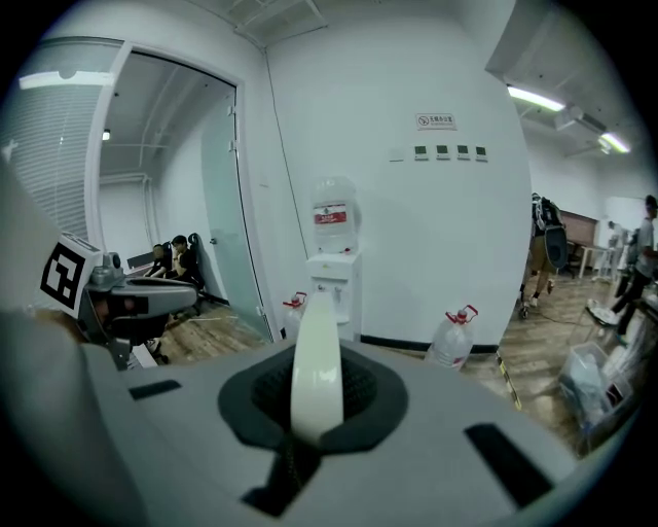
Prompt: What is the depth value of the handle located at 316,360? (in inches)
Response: Roughly 2.8 in from the viewpoint.

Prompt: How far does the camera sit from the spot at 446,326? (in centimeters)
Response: It's roughly 77.7 cm from the lens.

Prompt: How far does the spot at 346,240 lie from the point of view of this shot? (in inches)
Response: 34.6 in from the camera.

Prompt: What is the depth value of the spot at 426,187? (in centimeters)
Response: Roughly 76.2 cm from the viewpoint.

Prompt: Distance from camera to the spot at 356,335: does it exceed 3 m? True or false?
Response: False.

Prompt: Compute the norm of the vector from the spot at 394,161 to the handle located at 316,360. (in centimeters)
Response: It comes to 105.9 cm.

